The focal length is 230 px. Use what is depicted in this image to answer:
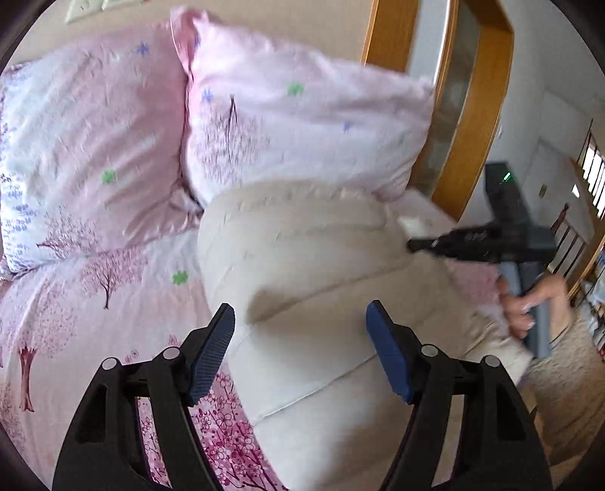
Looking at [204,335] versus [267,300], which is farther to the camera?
[267,300]

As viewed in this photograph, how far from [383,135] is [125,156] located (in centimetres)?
41.0

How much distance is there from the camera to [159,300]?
229mm

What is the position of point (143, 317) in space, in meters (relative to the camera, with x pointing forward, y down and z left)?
(0.207, 0.078, 0.174)

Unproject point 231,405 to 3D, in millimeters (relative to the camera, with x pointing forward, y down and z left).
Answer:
(160, 137, 60)

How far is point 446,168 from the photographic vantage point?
53.71 inches

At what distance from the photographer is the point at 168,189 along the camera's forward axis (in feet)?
1.016

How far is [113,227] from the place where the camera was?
0.836 ft

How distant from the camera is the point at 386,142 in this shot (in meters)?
0.366

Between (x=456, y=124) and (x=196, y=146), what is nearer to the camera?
(x=196, y=146)

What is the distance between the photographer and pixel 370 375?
0.335 feet

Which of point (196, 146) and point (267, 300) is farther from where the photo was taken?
point (196, 146)

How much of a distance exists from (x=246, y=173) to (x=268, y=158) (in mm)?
39

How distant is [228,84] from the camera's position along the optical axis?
0.872ft

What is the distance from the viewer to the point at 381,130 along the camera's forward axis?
1.143ft

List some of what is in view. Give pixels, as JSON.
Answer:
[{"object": "cream quilted puffer jacket", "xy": [303, 272]}]

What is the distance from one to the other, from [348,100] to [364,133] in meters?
0.065

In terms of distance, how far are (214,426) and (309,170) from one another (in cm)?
35.5
